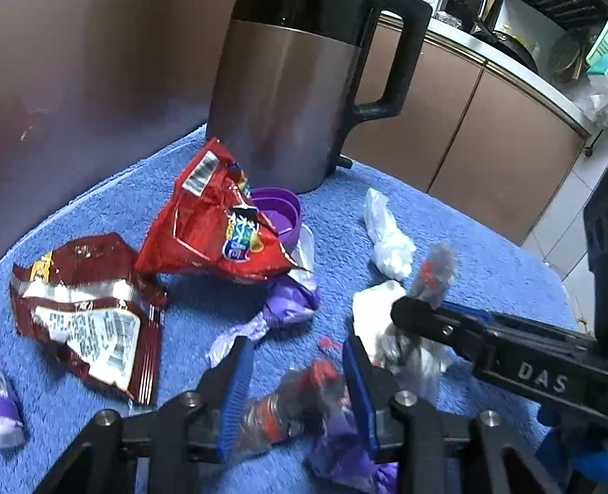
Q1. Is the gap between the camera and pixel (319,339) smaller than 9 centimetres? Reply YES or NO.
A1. NO

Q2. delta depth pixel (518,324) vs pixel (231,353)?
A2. 4.2 centimetres

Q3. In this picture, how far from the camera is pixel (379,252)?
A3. 22.1 centimetres

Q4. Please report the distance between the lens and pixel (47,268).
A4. 13.1 centimetres

